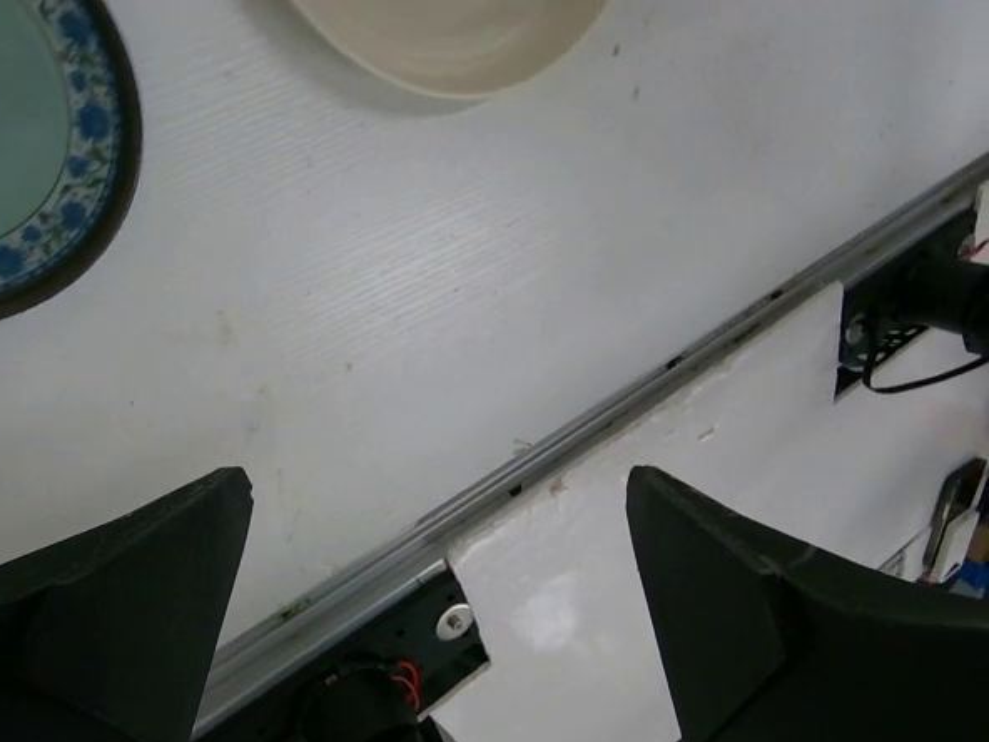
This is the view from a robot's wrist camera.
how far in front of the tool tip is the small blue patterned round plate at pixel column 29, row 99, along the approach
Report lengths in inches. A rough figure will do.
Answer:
The fingertips would draw even with the small blue patterned round plate at pixel column 29, row 99 after a forward move of 6 in.
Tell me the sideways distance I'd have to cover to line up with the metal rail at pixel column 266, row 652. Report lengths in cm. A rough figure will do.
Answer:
Lining my fingers up with the metal rail at pixel column 266, row 652 takes a sideways move of 11 cm left.
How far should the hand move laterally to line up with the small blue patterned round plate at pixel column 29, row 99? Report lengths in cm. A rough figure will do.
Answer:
The side offset from the fingertips to the small blue patterned round plate at pixel column 29, row 99 works out to 14 cm left.
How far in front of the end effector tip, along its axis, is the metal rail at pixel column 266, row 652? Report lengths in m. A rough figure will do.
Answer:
The along-axis distance from the fingertips to the metal rail at pixel column 266, row 652 works out to 0.05 m.
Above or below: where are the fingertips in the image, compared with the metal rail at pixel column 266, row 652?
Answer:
In the image, the fingertips are above the metal rail at pixel column 266, row 652.
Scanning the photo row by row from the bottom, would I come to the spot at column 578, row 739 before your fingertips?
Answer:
Yes.
